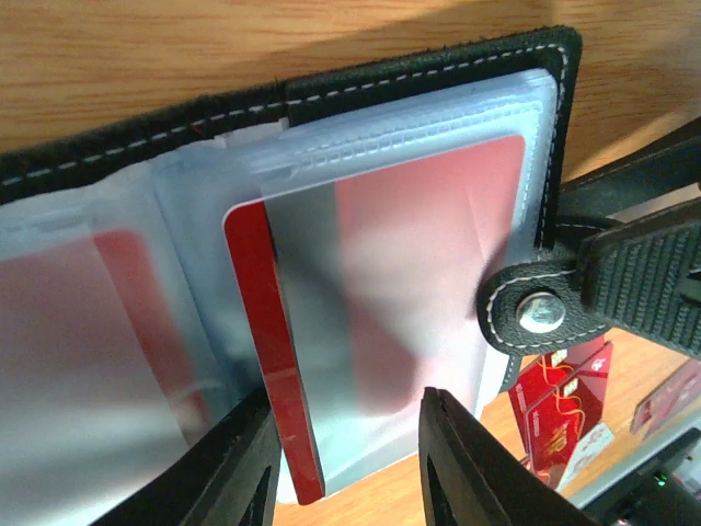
> How much further from the lens than the spot at pixel (268, 385) is the spot at pixel (593, 503), in centimeters?
29.7 cm
> Of the two, the spot at pixel (214, 203) and the spot at pixel (387, 352), which is closest to the camera?
the spot at pixel (214, 203)
> distance from camera to the spot at pixel (505, 406), in centimeters?
17.5 cm
> What distance separates the spot at pixel (684, 464) from the camera, in centimeters?
43.4 cm
> how far is it the spot at pixel (684, 464) to the spot at pixel (268, 385)
Report lengths in centimeters.
53.6 cm
> I'm wondering how far the spot at pixel (214, 203) is from the spot at pixel (387, 352). Report lengths in centimeters.
5.2 cm
> Estimate the camera's range to the spot at pixel (561, 256). Report lengths in centimeters.
10.7 cm
